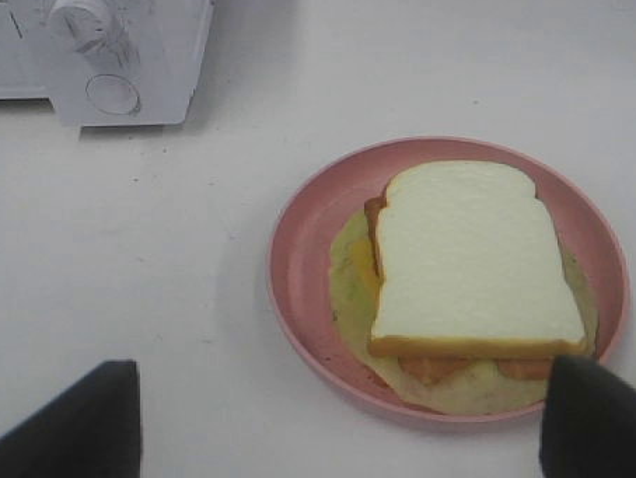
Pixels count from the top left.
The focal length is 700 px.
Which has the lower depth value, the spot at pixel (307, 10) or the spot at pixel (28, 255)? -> the spot at pixel (28, 255)
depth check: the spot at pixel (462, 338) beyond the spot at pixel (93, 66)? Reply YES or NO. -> NO
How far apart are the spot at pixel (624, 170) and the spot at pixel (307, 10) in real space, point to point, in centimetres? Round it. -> 32 cm
